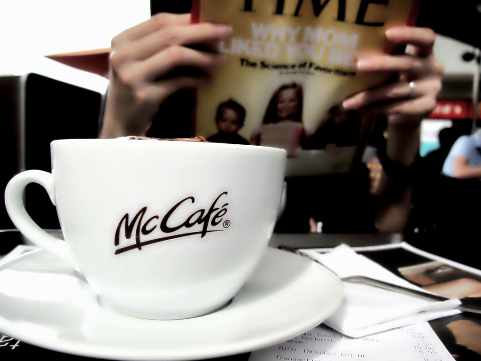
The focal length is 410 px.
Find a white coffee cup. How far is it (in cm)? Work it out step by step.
Location: (157, 219)
Edges: (6, 209), (272, 224)
Size in pixels = √((272 - 6)² + (224 - 209)²) = 266 px
Actual size ≈ 11.6 cm
Depth = focal length · actual size / size in pixels = 410 · 11.6 / 266 = 17.9 cm
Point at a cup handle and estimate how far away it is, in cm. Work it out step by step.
Location: (26, 218)
Edges: (17, 174), (74, 266)
Size in pixels = √((74 - 17)² + (266 - 174)²) = 108 px
Actual size ≈ 5.6 cm
Depth = focal length · actual size / size in pixels = 410 · 5.6 / 108 = 21.3 cm
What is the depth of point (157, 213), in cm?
17.4
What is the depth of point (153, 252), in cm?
17.6
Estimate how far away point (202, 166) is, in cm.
17.3
